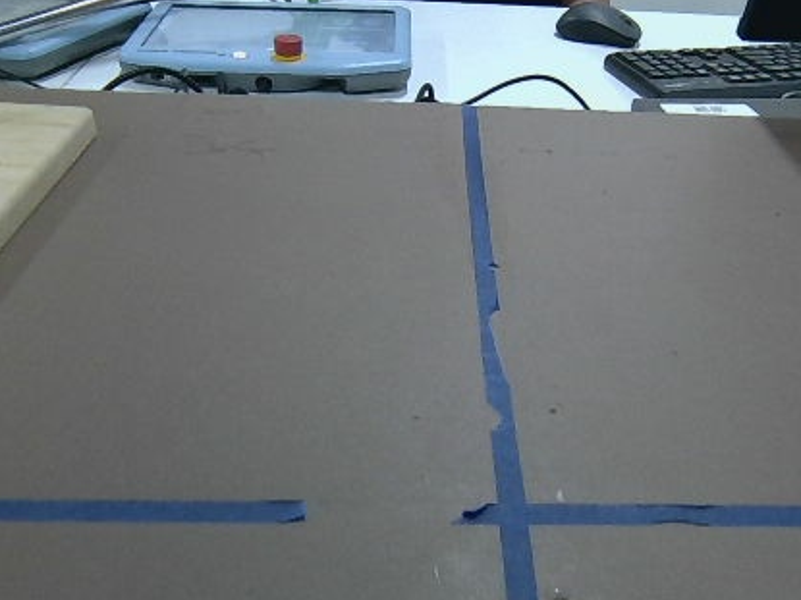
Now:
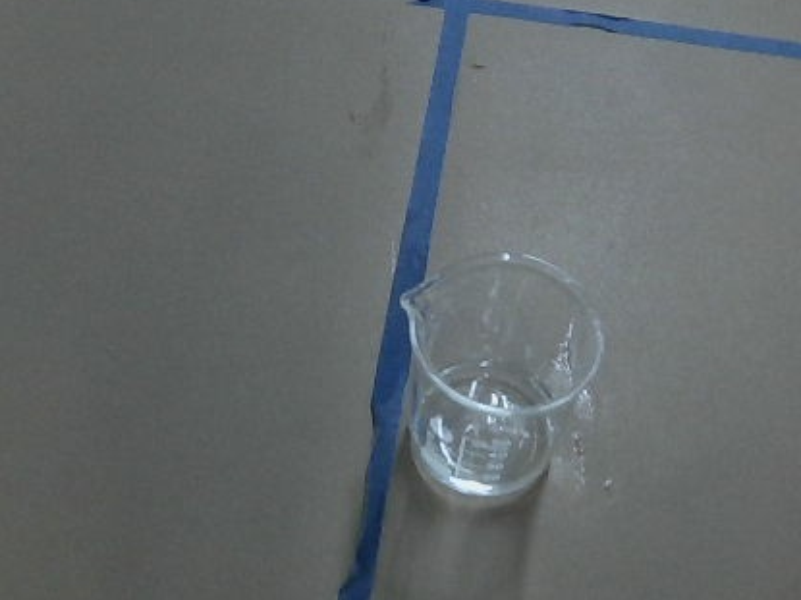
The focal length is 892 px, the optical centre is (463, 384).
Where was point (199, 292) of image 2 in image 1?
out of view
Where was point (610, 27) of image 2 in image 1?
[699, 520]
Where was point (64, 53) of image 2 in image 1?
out of view
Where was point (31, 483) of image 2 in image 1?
out of view
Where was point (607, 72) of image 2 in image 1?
[717, 581]
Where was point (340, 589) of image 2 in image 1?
out of view
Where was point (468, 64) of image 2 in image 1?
[547, 598]
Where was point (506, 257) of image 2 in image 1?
out of view
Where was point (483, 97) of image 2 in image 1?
out of view
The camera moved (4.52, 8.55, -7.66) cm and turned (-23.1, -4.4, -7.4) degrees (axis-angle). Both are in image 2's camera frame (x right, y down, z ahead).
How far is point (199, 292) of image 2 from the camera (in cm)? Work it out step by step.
Match in image 1: out of view, so can't triangulate
Depth ≈ 29.5 cm
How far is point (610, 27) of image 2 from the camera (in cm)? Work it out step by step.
Match in image 1: (699, 520)
Lens distortion: small
Without the rotation = (699, 520) rotated by (23.1, 4.4, 7.4) degrees = (782, 190)
Shift in x = 782 - 610 = 172 px
Pixels from centre = 782 - 463 = 319 px
Depth = (focal length × move right - pixels from centre × move ahead) / shift = (892 × 4.52 - 319 × (-7.66)) / 172 = (4031.84 - (-2443.54)) / 172 = 6475.38 / 172 = 37.6 cm
